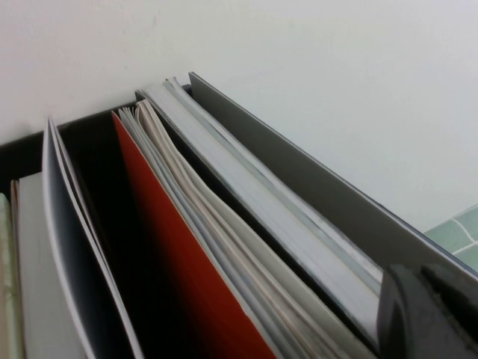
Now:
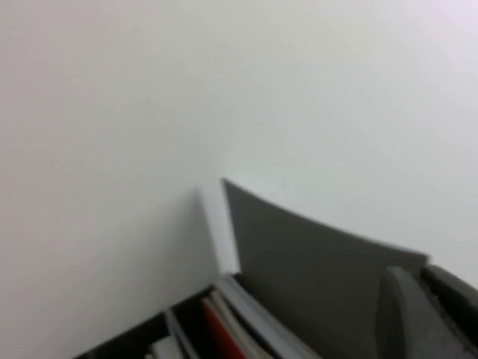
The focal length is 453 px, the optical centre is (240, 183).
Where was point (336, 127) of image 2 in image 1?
out of view
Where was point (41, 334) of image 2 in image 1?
out of view
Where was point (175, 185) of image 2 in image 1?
out of view
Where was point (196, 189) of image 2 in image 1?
out of view
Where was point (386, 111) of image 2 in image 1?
out of view
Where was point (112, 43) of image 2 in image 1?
out of view
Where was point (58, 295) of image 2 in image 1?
out of view
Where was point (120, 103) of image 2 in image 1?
out of view
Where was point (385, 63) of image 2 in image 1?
out of view
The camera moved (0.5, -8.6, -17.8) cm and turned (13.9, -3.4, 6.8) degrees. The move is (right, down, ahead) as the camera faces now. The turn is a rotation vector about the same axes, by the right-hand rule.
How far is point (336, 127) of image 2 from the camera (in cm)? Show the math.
In image 1: out of view, so can't triangulate
Depth by eye ≈ 49.5 cm
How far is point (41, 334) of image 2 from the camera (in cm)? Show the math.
In image 1: out of view, so can't triangulate
Depth by eye ≈ 41.8 cm
